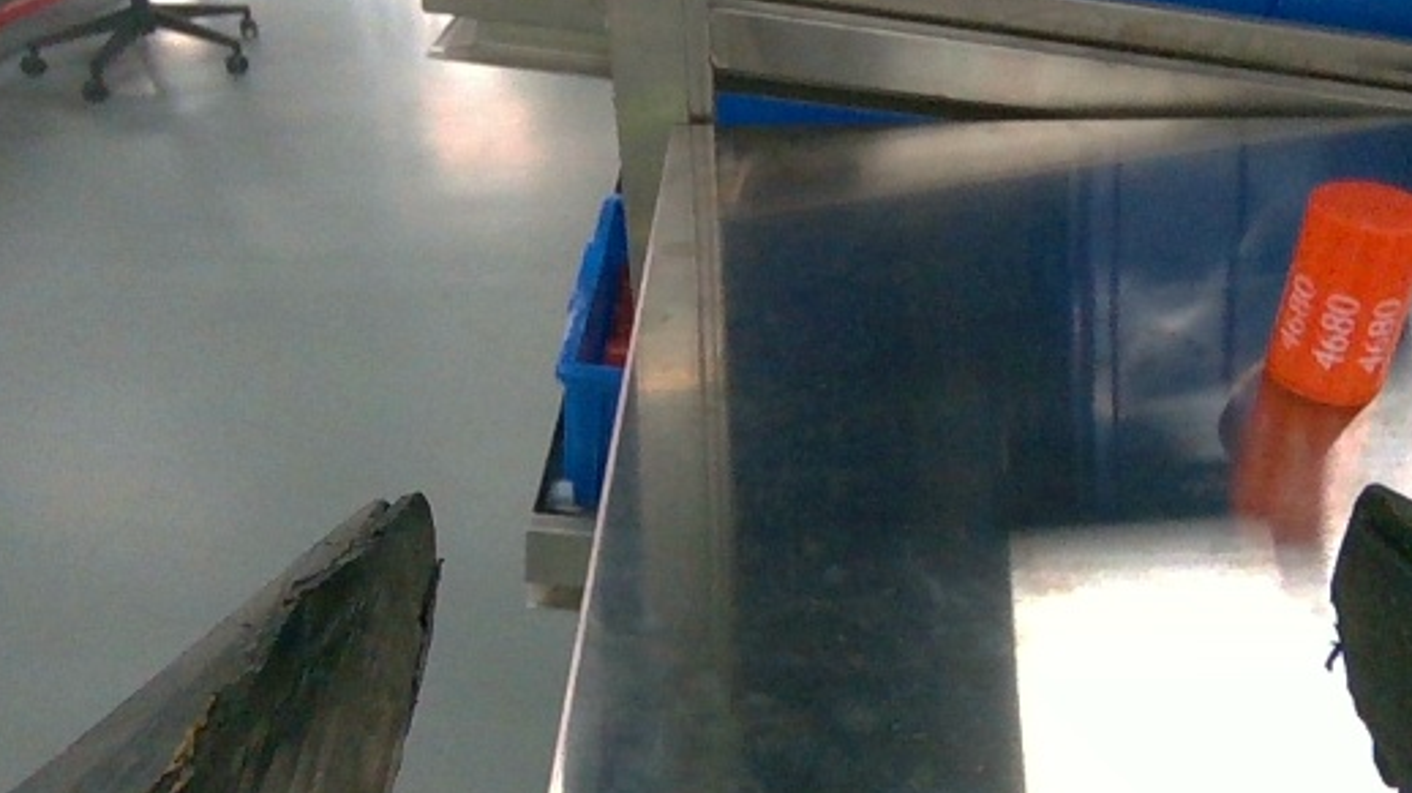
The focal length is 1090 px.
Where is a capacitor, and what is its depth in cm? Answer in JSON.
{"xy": [1353, 295], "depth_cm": 42.9}
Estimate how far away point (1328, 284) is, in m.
0.433
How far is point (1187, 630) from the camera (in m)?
0.350
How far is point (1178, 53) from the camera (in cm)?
76.3
